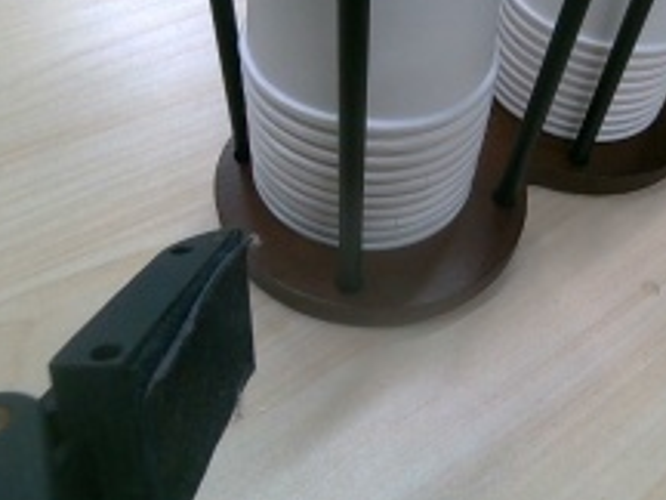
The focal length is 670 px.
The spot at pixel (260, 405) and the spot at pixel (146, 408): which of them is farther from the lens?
the spot at pixel (260, 405)
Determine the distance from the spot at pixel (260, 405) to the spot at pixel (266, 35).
10.0 centimeters
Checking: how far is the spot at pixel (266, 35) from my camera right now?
17.1 centimeters
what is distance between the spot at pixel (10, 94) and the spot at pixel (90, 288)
10.2 centimeters
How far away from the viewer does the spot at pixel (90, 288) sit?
21.7 centimeters
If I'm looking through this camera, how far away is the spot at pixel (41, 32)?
29.6 centimeters
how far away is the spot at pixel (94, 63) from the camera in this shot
28.4 centimeters
